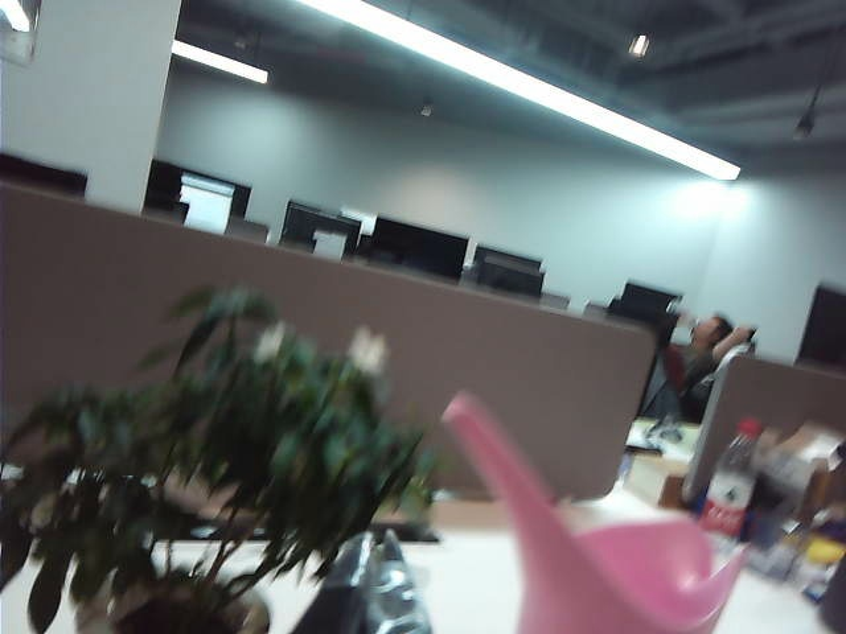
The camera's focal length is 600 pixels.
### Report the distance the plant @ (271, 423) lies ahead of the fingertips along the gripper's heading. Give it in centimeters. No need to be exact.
14 centimeters.

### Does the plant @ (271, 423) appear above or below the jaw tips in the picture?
Above.

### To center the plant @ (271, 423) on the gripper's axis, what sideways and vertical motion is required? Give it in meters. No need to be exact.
0.06 meters left and 0.09 meters down.

